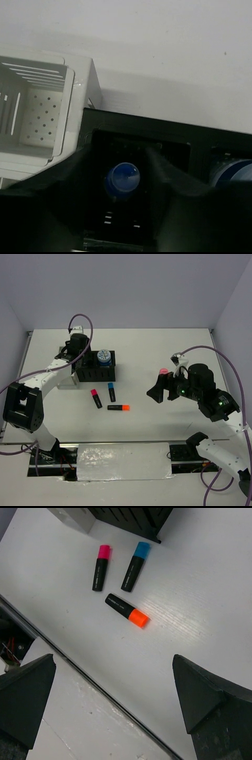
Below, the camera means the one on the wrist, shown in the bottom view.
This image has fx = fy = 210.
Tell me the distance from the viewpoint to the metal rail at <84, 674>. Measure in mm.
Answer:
457
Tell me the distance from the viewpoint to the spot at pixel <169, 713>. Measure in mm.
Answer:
368
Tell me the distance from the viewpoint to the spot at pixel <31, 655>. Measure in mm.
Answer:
516
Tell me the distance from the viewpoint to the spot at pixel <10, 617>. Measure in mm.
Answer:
563
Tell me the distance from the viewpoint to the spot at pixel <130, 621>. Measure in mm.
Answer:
423
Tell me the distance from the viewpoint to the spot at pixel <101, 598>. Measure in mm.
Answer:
461
